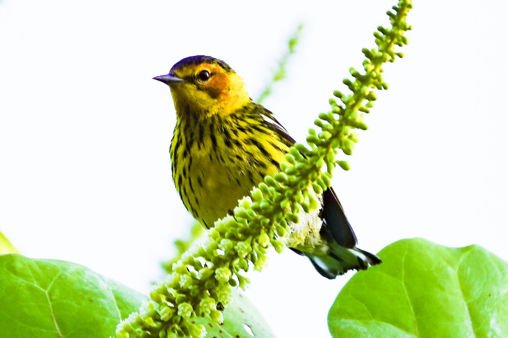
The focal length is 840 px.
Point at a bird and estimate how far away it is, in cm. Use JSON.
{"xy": [243, 160], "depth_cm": 30.9}
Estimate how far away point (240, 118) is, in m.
0.33
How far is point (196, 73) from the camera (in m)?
0.32
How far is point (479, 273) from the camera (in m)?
0.24
